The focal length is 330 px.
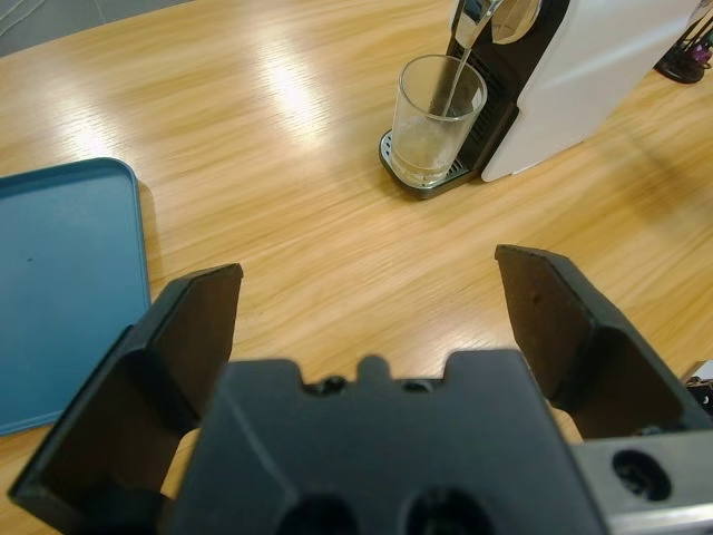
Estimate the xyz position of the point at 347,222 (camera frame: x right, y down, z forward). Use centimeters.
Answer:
(-1.7, -6.8, 33.7)

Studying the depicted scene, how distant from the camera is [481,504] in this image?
0.039 m

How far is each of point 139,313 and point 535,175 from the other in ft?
1.416

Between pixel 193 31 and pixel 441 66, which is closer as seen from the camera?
pixel 441 66

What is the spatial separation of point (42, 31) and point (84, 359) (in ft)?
6.601

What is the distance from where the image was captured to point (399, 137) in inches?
11.68

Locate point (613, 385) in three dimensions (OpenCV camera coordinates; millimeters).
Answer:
(55, 21, 73)

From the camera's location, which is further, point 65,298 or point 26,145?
point 26,145

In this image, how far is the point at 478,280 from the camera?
1.077 ft

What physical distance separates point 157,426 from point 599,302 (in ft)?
0.360

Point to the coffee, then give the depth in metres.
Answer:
(429, 143), 0.283 metres

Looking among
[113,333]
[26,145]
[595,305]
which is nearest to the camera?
[595,305]

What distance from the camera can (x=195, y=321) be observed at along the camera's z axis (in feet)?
0.298

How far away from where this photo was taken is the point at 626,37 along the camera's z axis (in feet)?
0.810

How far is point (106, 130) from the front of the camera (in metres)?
0.345

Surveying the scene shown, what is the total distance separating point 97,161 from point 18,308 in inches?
5.94

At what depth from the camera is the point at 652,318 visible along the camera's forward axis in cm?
33.4

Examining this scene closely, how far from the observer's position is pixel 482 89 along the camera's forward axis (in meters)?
0.267
